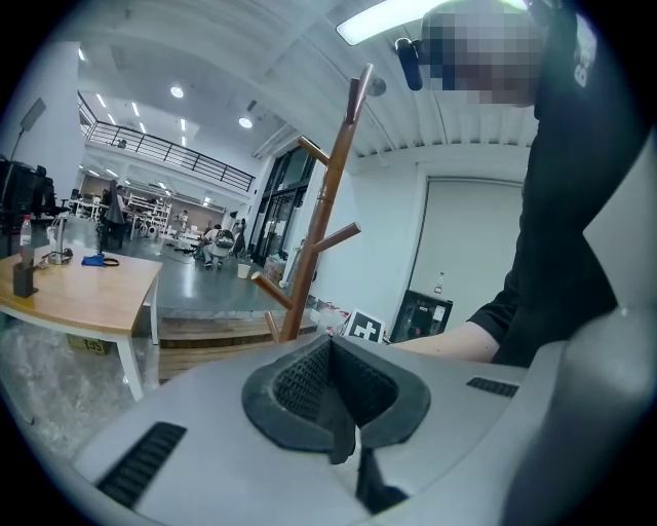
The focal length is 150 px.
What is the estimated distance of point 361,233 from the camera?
225.7 centimetres

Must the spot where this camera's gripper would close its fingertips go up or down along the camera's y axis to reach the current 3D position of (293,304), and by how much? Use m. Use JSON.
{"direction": "down", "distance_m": 0.028}

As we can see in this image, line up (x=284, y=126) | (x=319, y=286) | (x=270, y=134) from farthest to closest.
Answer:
(x=270, y=134), (x=284, y=126), (x=319, y=286)

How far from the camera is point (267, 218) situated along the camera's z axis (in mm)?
4839

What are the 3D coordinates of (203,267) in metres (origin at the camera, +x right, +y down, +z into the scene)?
(-2.579, 0.124, 2.683)

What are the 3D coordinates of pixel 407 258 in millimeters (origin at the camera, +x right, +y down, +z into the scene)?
(967, -41, 1811)

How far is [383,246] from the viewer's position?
2.028 metres

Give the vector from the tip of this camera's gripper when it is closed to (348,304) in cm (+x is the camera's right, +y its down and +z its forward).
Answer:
(27.4, 57.6, 210.1)

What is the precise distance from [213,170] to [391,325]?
23.887 feet

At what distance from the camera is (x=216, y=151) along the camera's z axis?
14.266 feet

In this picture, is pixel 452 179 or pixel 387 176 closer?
pixel 452 179

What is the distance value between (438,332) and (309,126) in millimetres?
2512

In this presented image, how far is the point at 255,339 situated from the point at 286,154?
5797 mm

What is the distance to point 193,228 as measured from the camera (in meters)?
4.919

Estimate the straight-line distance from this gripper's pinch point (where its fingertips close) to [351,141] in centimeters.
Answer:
36.1

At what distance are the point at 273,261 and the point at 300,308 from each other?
10.665ft

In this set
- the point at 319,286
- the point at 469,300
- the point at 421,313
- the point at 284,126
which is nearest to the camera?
the point at 421,313

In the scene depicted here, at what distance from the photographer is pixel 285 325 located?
0.284 meters

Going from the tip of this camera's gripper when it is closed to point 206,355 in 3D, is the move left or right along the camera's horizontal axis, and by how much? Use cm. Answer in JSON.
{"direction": "left", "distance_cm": 105.4}

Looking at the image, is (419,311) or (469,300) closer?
(419,311)

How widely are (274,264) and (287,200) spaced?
203.0cm

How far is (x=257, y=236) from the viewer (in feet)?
16.960

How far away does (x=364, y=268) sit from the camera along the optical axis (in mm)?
2148

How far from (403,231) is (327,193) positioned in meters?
1.887

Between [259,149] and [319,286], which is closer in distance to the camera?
[319,286]

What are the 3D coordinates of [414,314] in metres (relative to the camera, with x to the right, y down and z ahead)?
(0.709, 0.445, 1.164)

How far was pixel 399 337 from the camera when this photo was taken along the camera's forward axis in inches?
48.04
